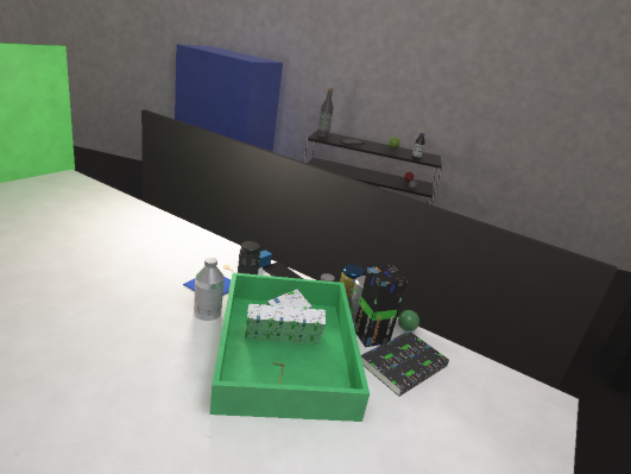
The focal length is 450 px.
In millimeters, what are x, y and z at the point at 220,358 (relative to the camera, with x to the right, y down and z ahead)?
(-189, 241, 901)

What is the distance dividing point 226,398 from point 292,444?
0.150 metres

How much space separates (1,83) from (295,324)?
133.4 centimetres

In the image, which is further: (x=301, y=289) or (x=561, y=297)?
(x=561, y=297)

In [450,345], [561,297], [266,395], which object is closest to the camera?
[266,395]

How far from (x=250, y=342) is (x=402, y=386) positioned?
14.18 inches

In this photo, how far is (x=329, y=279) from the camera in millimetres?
1278

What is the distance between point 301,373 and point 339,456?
0.212m

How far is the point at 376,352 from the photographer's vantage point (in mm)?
1075

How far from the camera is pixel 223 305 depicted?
1182mm

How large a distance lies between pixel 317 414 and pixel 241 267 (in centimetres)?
52.5

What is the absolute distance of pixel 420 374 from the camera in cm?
102.7

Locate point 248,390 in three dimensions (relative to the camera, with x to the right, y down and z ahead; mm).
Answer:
(-124, 287, 848)

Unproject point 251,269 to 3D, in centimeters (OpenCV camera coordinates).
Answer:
(-18.3, 9.3, 129.0)

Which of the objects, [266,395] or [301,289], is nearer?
[266,395]

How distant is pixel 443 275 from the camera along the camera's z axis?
153.7cm

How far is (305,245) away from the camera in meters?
1.807

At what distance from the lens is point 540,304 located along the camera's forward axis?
1.400 m

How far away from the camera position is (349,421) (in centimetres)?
90.4

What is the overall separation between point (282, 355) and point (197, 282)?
265 mm

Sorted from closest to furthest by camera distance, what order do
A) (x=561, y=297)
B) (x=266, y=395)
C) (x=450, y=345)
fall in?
1. (x=266, y=395)
2. (x=450, y=345)
3. (x=561, y=297)

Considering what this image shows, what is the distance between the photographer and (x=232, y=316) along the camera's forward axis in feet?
3.748

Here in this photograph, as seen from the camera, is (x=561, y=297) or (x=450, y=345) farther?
(x=561, y=297)
